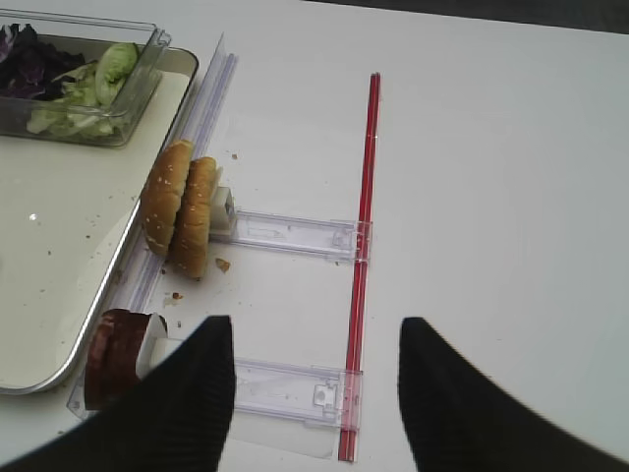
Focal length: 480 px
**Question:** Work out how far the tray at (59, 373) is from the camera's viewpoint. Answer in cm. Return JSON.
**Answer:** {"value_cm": 31.3}

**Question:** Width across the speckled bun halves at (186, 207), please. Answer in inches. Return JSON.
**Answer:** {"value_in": 1.9}

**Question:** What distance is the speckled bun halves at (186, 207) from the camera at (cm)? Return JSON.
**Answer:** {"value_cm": 32.5}

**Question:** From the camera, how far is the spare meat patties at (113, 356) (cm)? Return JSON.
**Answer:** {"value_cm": 28.2}

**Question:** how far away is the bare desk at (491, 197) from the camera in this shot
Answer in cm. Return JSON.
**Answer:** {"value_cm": 43.9}

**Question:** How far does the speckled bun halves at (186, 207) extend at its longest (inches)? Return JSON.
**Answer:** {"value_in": 3.5}

